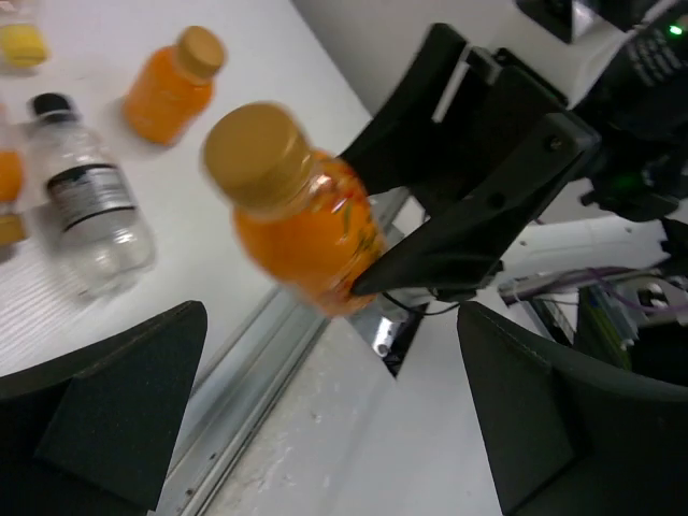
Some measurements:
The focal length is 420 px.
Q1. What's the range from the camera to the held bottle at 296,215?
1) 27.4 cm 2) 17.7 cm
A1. 2

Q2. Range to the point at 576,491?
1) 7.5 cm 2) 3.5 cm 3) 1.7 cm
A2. 1

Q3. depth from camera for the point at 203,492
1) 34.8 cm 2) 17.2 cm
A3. 1

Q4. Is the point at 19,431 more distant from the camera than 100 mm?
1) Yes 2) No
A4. 2

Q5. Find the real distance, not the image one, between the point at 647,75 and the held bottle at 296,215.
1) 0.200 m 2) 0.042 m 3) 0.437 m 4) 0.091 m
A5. 1

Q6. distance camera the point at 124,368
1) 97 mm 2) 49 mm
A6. 1

